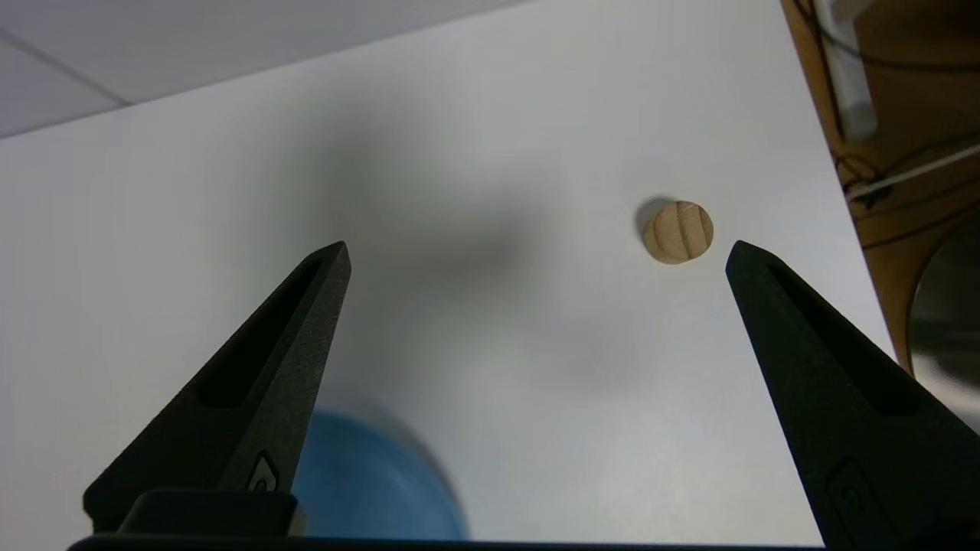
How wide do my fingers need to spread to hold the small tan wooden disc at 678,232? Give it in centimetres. 3.5 centimetres
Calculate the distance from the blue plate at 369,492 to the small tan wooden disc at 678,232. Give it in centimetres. 21.7 centimetres
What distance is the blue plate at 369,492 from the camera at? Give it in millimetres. 269 millimetres
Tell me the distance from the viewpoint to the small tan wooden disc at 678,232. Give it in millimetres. 262 millimetres
